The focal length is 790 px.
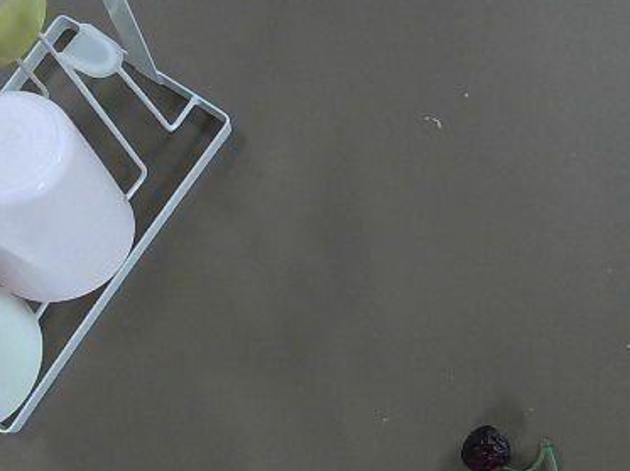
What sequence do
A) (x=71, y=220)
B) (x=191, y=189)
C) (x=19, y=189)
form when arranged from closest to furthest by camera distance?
1. (x=19, y=189)
2. (x=71, y=220)
3. (x=191, y=189)

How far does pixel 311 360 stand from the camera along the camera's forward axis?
453mm

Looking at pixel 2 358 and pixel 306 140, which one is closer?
pixel 2 358

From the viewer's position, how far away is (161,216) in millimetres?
471

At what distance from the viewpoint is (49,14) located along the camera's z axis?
51.0cm

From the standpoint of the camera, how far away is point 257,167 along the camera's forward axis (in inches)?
19.02

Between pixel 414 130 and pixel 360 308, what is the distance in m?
0.12

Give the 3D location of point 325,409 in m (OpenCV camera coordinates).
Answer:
(0.006, 0.100, 0.446)

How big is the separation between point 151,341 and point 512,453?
21.7cm

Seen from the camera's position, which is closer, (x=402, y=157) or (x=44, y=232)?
(x=44, y=232)

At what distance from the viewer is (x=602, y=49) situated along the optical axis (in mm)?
507

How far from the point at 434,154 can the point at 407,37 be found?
8.0 centimetres

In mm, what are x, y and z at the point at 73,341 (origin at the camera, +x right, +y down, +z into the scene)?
(-140, 62, 450)

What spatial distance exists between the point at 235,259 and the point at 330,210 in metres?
0.06

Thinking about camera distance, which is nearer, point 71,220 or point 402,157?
point 71,220

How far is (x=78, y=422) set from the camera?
0.44 metres

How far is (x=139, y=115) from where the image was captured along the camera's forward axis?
0.49 meters

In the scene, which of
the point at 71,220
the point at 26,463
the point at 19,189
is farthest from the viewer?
the point at 26,463

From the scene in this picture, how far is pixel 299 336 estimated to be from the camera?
45.7 centimetres

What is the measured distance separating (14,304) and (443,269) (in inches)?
9.52

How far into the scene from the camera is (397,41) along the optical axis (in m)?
0.51

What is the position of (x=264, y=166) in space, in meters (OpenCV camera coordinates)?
(-0.031, -0.042, 0.484)

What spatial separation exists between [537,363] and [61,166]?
28.8 centimetres
